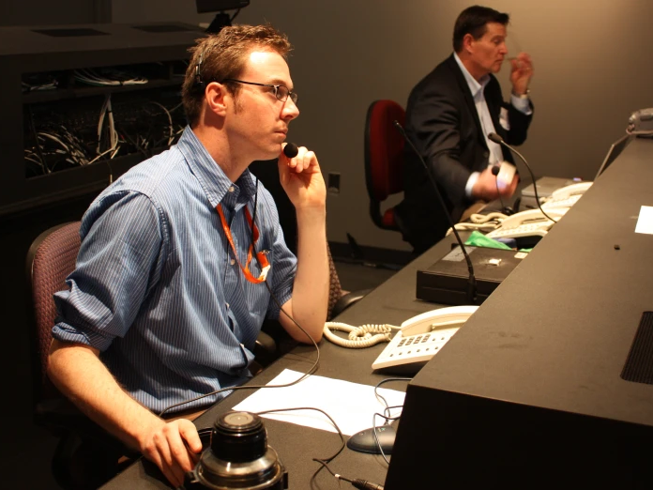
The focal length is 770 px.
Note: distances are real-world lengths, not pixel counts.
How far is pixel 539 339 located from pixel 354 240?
12.2 feet

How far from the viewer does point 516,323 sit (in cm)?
98

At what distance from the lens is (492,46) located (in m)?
3.47

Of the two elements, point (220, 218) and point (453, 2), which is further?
point (453, 2)

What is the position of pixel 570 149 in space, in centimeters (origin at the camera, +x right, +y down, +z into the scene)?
(139, -54, 432)

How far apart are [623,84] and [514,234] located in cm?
235

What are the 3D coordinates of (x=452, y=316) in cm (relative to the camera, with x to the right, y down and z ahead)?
(25, 14, 151)

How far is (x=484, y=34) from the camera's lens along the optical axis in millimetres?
3446

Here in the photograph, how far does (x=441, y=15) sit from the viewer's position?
4439 millimetres

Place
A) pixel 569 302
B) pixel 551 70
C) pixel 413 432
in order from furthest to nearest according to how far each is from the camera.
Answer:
pixel 551 70, pixel 569 302, pixel 413 432

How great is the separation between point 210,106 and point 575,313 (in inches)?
35.0

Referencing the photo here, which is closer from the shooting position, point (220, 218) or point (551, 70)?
point (220, 218)

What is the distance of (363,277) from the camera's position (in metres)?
4.52

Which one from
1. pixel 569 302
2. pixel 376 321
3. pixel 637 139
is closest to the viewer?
pixel 569 302

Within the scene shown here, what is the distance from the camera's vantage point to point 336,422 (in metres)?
1.27

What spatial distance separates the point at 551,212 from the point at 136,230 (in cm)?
153

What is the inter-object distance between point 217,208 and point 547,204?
1.46m

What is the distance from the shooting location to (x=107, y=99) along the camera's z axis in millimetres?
2916

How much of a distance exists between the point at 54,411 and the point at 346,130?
3.58 m

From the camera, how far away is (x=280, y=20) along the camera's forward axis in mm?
4880

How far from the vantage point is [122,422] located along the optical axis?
1276mm

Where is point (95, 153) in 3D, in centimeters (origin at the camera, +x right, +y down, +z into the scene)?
(-87, -35, 291)
